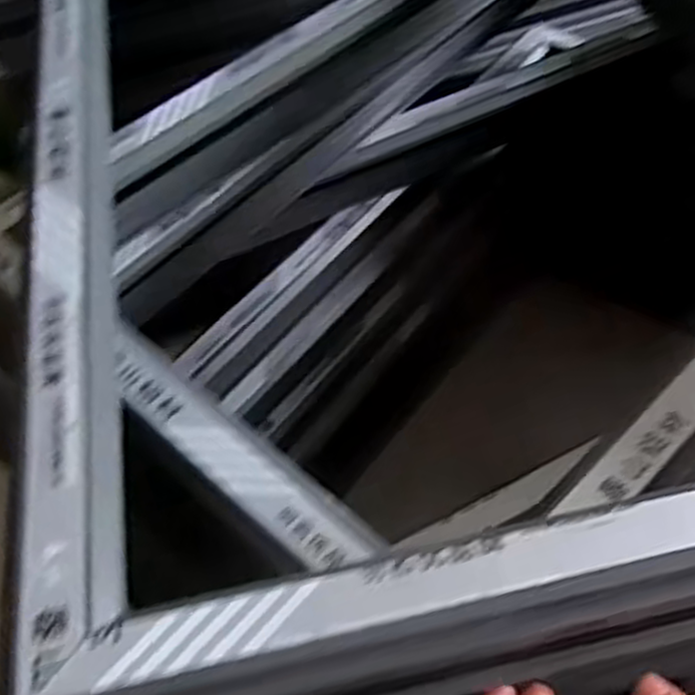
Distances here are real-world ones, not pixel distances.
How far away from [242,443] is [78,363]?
0.326ft

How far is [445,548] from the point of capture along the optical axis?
0.315 m

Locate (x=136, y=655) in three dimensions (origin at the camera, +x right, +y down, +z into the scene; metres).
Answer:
(-0.081, 0.122, 0.304)

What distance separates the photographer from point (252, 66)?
2.320ft

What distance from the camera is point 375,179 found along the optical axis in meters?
0.945

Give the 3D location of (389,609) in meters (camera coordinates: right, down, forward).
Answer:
(0.017, 0.105, 0.303)

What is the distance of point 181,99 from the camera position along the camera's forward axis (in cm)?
67.3

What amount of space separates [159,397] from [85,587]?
17.4cm

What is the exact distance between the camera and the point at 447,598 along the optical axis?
0.992 feet

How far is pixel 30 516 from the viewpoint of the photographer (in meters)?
0.353

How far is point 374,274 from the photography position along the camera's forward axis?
1.026 meters

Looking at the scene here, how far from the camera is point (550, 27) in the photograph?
3.583 feet

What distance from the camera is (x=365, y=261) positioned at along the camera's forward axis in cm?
99.6

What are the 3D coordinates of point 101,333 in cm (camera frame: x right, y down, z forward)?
(-12.8, -0.2, 44.4)
